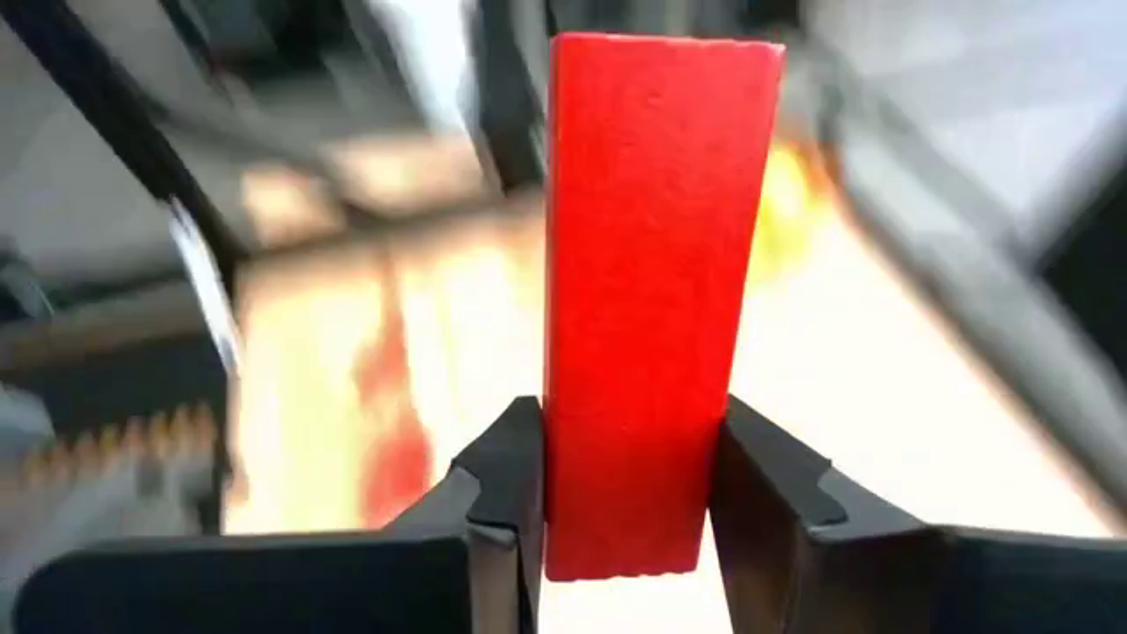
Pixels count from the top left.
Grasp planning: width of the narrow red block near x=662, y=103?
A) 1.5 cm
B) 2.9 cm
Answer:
B
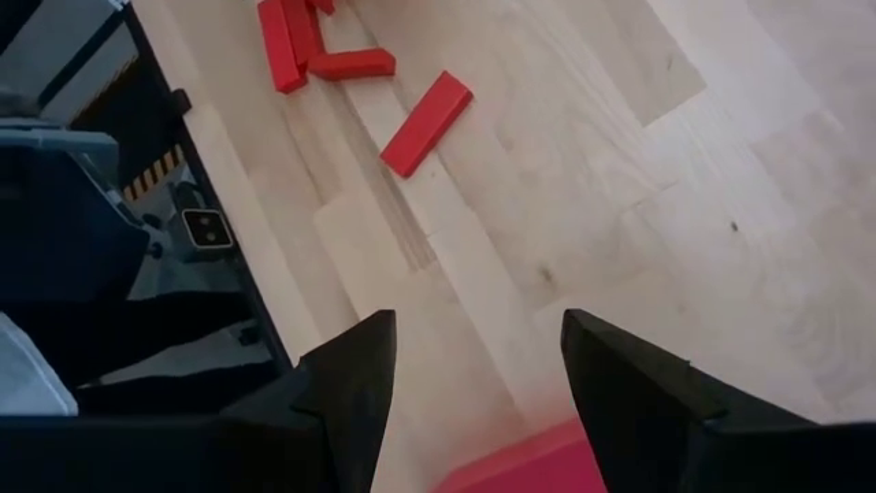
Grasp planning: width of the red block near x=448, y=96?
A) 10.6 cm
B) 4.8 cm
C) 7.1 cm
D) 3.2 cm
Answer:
D
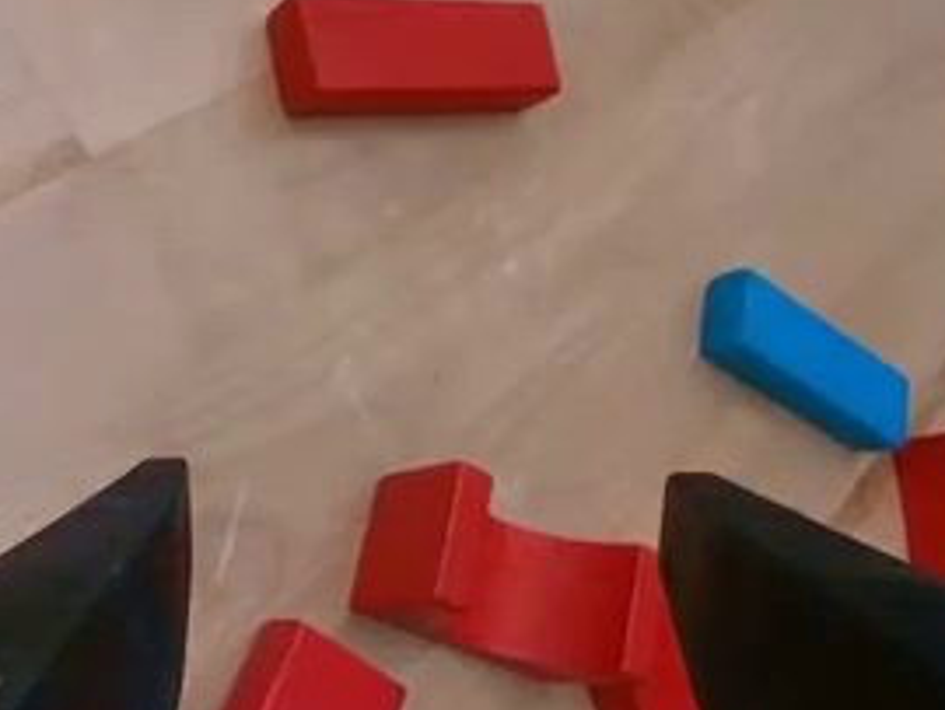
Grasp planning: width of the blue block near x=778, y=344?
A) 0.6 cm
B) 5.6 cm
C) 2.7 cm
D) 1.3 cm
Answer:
C
